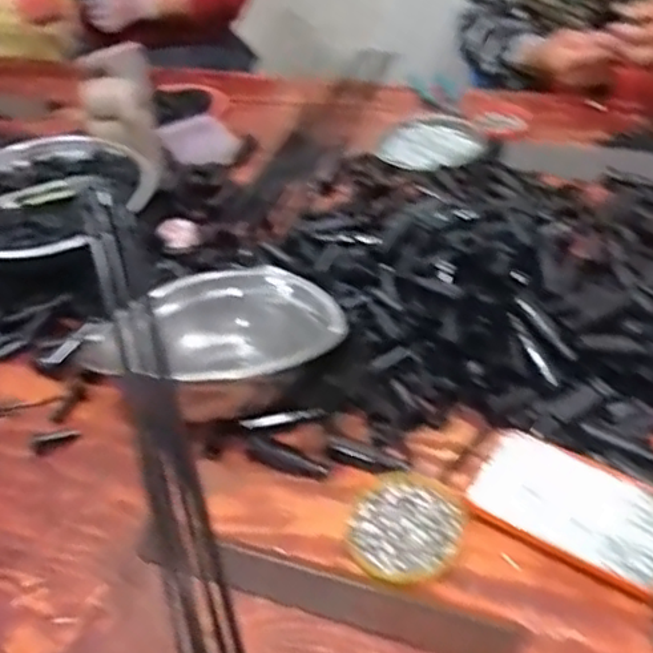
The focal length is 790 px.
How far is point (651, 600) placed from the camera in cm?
50.9

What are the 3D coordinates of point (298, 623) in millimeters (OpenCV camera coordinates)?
(-18, 193, 529)

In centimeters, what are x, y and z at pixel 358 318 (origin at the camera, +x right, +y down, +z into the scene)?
(2.9, -0.8, 72.5)

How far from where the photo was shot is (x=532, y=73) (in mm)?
1216

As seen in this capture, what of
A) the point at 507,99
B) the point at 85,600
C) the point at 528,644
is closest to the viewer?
the point at 528,644

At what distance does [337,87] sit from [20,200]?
51.4 centimetres

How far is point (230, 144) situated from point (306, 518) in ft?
2.159

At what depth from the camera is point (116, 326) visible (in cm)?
72.9

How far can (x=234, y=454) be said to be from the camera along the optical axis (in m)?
0.644

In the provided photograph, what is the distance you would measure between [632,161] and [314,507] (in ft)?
1.954

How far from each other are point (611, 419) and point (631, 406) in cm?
1.9

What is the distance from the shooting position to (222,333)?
72.5 centimetres

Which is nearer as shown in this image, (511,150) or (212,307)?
(212,307)

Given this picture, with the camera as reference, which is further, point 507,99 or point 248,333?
point 507,99

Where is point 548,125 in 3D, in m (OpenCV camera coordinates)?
(0.299, -0.270, 1.049)

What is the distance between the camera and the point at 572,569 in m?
0.535

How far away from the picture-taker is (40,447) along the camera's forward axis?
2.189ft

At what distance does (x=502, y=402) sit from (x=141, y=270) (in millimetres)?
410

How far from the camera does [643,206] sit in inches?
32.58

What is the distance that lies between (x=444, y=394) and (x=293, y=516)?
0.167 metres

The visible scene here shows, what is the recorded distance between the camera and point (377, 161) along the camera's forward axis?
0.994 metres

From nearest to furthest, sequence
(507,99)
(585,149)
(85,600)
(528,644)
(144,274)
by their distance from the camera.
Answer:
(528,644), (85,600), (144,274), (585,149), (507,99)
